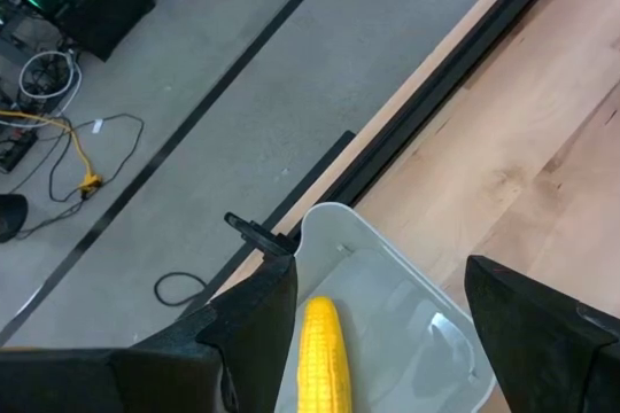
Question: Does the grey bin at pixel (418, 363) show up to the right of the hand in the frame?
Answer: Yes

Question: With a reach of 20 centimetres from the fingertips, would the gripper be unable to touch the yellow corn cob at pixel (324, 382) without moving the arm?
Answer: No

